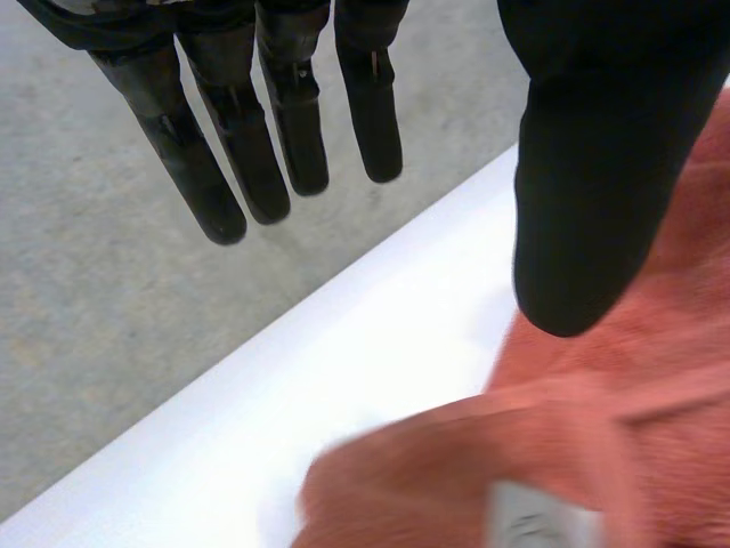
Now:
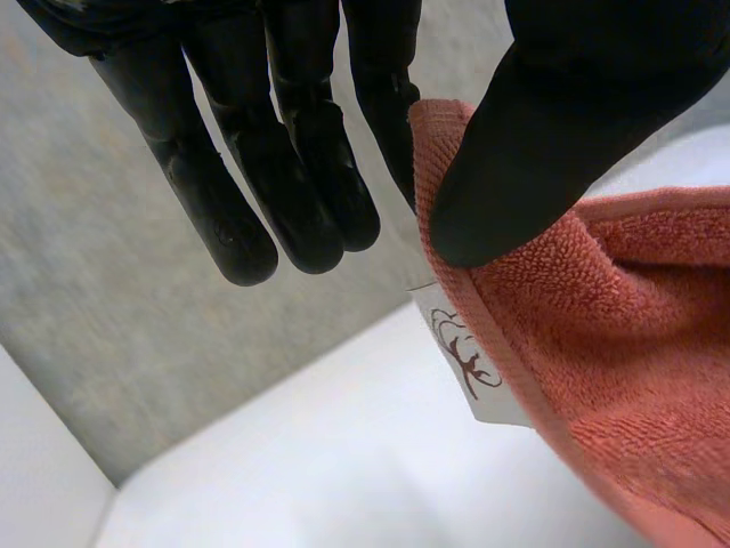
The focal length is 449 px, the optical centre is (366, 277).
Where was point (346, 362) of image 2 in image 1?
[209, 389]
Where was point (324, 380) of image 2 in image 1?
[181, 415]
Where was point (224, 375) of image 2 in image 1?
[49, 429]
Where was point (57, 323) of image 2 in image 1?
out of view
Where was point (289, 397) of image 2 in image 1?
[137, 444]
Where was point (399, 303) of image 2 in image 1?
[272, 314]
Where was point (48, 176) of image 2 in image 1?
out of view
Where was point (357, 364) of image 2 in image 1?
[221, 390]
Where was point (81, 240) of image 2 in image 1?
out of view
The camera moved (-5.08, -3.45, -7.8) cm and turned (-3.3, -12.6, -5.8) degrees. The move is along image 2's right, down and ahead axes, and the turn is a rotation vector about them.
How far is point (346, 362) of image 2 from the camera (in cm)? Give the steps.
Same point in image 1: (209, 389)
Lens distortion: small
Without the rotation = (209, 389) rotated by (3.3, 12.6, 5.8) degrees = (306, 346)
Disparity in x = 306 - 346 = -40 px
Pixels from centre = 306 - 366 = -60 px
Depth = (focal length × move right - pixels from centre × move ahead) / disparity = (449 × (-5.08) - (-60) × (-7.8)) / (-40) = (-2280.92 - 468) / (-40) = -2748.92 / (-40) = 68.7 cm
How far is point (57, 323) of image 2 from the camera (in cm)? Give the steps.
Same point in image 1: out of view, so can't triangulate
Estimated depth ≈ 62.9 cm
